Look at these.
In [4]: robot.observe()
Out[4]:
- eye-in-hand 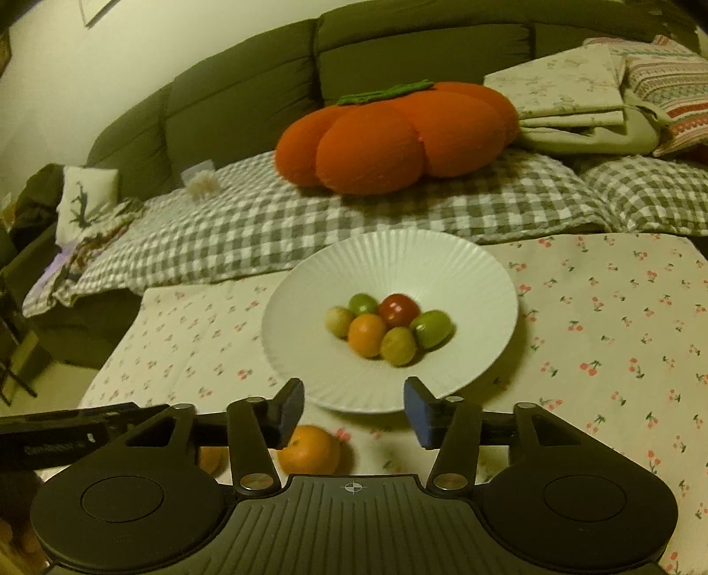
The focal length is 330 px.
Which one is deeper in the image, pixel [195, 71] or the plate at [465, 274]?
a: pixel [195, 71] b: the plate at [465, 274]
a
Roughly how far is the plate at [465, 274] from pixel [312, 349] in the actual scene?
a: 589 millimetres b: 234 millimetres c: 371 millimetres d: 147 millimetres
d
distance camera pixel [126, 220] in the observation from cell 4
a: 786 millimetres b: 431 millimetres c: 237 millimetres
a
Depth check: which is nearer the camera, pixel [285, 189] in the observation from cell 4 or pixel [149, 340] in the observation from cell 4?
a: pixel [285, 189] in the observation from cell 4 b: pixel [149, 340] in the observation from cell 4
b
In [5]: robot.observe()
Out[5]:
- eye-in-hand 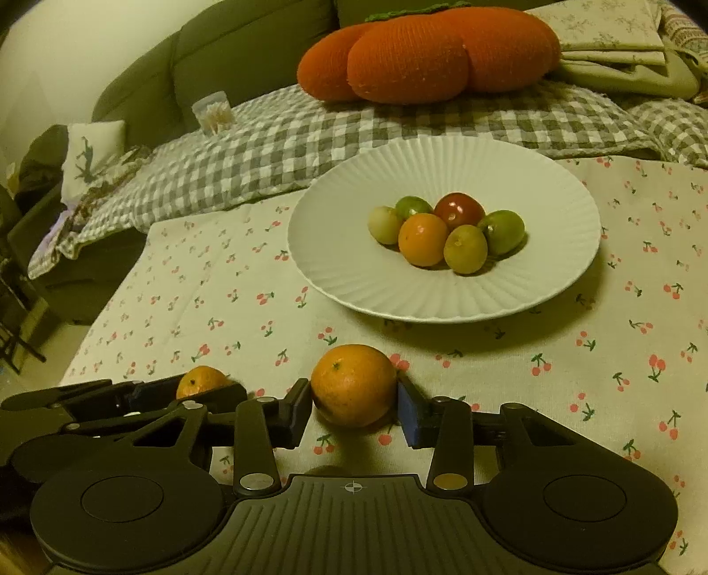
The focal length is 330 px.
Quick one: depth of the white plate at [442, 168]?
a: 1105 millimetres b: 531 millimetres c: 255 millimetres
c
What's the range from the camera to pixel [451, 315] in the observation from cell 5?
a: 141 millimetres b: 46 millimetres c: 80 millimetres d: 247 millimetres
a
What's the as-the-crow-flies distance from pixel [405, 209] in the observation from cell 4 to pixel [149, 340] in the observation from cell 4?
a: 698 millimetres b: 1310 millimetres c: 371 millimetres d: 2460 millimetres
c
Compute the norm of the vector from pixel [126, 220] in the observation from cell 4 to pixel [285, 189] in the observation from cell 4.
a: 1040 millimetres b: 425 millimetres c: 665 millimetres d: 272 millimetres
c
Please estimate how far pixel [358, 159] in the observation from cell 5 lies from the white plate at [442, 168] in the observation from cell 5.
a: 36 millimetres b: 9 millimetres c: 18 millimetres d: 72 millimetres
d
